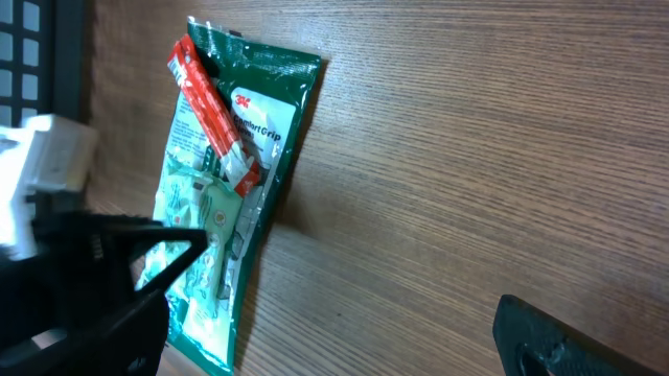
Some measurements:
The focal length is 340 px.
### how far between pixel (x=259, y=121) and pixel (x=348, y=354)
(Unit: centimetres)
18.9 centimeters

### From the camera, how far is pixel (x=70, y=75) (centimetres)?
39.1 centimeters

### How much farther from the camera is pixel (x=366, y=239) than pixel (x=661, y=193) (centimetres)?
7.7 centimeters

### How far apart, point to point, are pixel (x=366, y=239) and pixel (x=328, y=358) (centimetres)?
10.2 centimeters

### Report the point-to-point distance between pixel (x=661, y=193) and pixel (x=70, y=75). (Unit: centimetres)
53.4 centimeters

